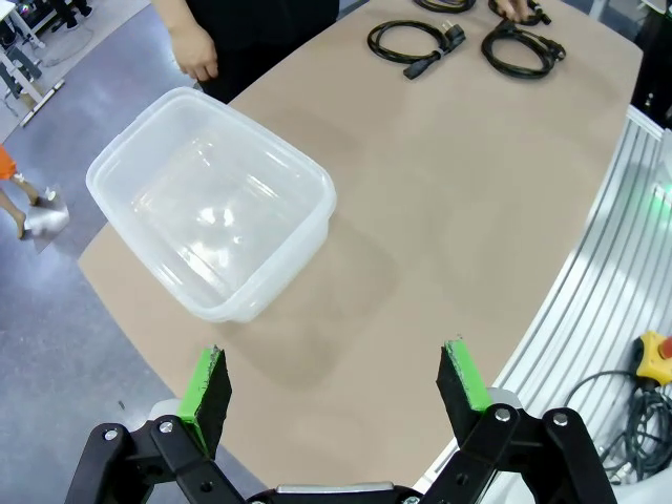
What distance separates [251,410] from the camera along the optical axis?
0.429 m

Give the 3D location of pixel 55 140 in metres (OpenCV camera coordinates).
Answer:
(-1.901, -0.802, 2.003)

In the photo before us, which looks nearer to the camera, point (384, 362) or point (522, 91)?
point (384, 362)

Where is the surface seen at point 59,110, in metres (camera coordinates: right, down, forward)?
(-2.026, -1.083, 2.126)

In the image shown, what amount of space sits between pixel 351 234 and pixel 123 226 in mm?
291

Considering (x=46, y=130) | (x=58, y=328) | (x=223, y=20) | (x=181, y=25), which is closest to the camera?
(x=181, y=25)

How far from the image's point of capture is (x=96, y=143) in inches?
75.21

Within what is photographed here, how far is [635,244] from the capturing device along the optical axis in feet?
1.979

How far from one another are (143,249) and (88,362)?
1418mm

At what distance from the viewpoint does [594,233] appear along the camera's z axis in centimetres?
62.2

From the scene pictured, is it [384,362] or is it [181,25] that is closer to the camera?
[384,362]

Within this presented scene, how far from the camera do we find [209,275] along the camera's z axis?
0.495m

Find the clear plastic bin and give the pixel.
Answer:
[282,269]

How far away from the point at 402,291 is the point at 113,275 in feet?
1.399

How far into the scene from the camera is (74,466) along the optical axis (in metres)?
1.217

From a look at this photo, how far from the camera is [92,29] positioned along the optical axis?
256.2cm

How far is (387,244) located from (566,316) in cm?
36.2

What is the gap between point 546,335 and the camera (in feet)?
1.860
